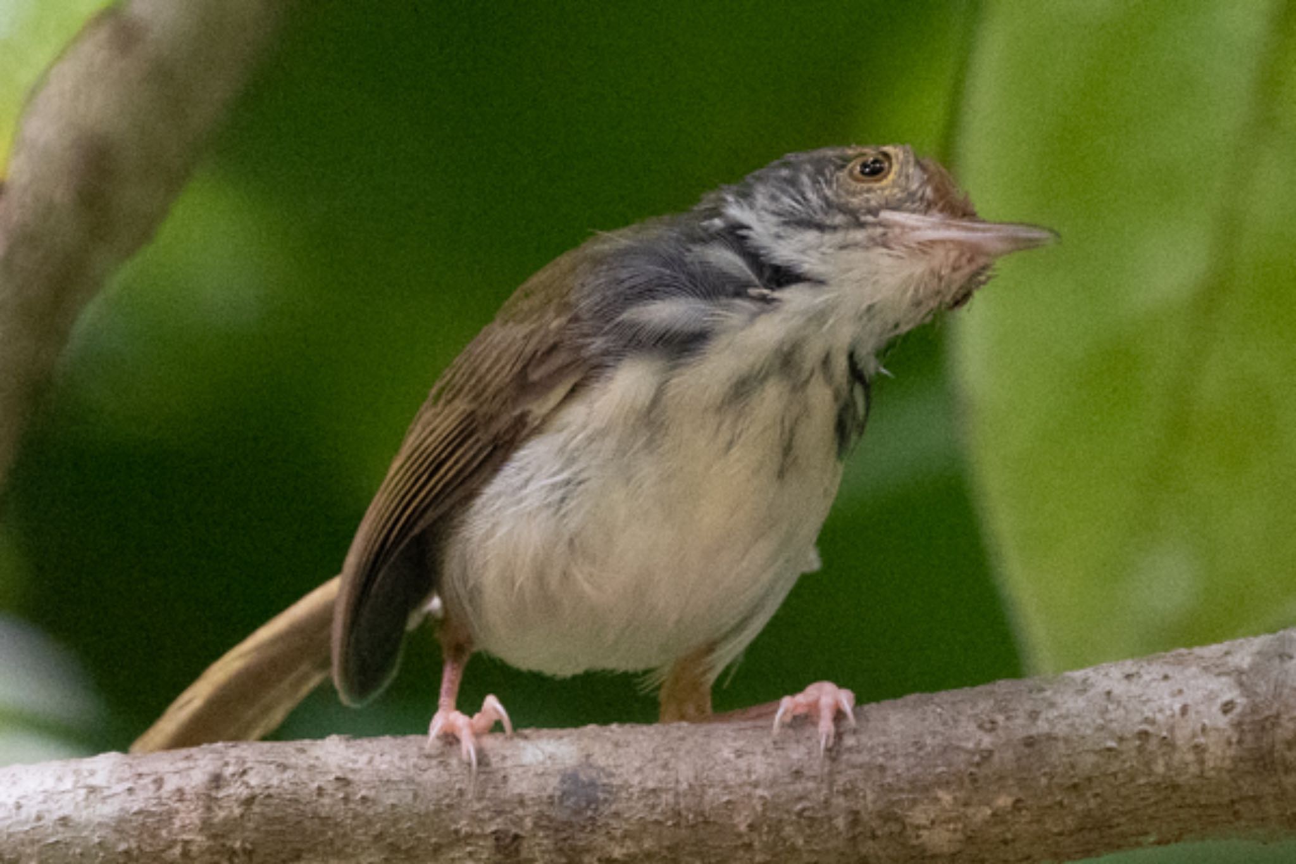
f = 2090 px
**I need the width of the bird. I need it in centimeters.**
4.7

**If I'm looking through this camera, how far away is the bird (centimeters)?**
17.8

